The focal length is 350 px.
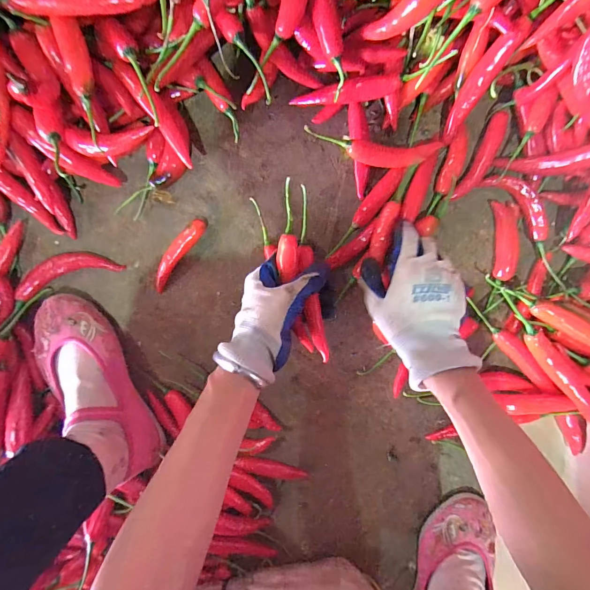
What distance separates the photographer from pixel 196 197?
0.41m

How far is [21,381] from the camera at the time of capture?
15.95 inches

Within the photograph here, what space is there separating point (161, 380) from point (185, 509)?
0.19m

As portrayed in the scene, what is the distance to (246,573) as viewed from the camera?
447mm

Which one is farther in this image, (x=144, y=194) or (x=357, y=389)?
(x=357, y=389)

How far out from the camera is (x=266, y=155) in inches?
15.86

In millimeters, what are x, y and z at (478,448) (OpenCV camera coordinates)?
(151, 126, 286)

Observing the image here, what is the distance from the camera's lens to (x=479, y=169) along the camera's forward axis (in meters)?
0.40

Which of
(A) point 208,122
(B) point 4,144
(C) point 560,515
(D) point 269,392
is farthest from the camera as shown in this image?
(D) point 269,392

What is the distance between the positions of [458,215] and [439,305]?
15.4 cm

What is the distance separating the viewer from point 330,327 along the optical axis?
0.43 meters

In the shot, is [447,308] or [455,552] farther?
[455,552]

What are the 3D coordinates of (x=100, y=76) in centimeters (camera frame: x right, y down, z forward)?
(-18.5, -20.8, 33.1)

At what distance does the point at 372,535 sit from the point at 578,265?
0.44 metres

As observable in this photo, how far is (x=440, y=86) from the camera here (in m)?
0.39

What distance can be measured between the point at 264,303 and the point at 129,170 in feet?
0.77

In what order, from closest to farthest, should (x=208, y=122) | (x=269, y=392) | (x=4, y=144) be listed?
(x=4, y=144) → (x=208, y=122) → (x=269, y=392)

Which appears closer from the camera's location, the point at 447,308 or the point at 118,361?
the point at 447,308

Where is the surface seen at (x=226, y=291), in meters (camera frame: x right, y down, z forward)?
(-0.083, -0.004, 0.424)

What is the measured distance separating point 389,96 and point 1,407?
0.55 metres

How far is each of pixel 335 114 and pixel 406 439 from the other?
40.7 centimetres

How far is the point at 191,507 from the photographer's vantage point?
26.5cm

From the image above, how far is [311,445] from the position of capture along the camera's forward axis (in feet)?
1.50
